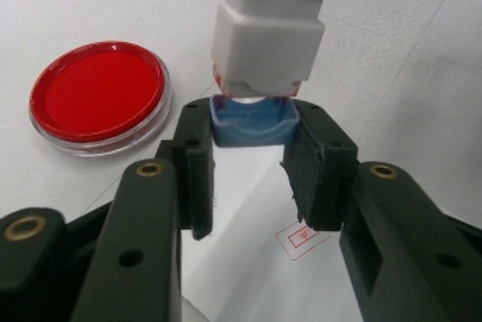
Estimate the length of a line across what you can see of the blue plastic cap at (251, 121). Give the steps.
True size ≈ 2.4 cm
Endpoints: (213, 121), (298, 121)
Size in the image = 298 - 213 = 85 px
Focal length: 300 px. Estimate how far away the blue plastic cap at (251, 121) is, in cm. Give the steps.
Depth = focal length · true size / size in the image = 300 · 2.4 / 85 = 8.5 cm
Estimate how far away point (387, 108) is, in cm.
18.0
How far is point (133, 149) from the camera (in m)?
0.168
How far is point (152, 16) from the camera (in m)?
0.232
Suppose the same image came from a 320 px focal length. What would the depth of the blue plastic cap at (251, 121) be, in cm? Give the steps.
Depth = focal length · true size / size in the image = 320 · 2.4 / 85 = 9.0 cm
